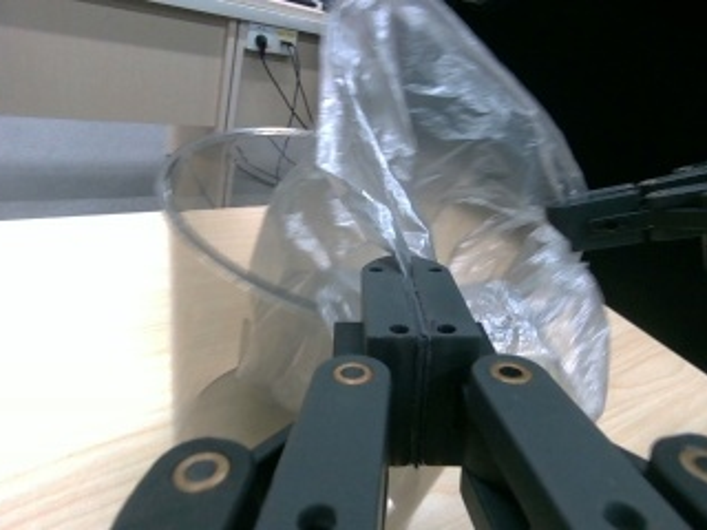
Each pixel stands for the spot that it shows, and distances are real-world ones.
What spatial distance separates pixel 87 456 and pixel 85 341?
0.087 m

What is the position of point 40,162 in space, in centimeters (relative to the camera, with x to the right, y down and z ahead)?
(-116.9, -38.5, 179.6)

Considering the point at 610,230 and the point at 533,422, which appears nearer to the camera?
the point at 533,422

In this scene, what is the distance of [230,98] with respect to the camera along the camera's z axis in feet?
5.122

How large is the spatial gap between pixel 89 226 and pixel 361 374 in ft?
1.357

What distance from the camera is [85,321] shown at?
1.051 ft

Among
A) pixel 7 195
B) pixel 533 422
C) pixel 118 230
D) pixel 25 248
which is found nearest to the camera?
pixel 533 422

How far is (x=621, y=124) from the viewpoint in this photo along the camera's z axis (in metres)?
1.011

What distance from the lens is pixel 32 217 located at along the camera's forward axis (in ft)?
4.881

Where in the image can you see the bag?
[427,133]

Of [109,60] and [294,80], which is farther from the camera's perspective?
[294,80]

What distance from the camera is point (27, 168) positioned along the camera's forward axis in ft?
5.677

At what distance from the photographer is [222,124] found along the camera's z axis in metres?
1.611

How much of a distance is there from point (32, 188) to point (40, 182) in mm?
61

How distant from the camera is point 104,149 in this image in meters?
2.028

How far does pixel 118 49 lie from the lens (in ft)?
4.380

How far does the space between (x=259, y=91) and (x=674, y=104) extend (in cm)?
120.2

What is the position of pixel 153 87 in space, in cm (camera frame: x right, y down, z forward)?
(-60.1, -53.6, 144.2)
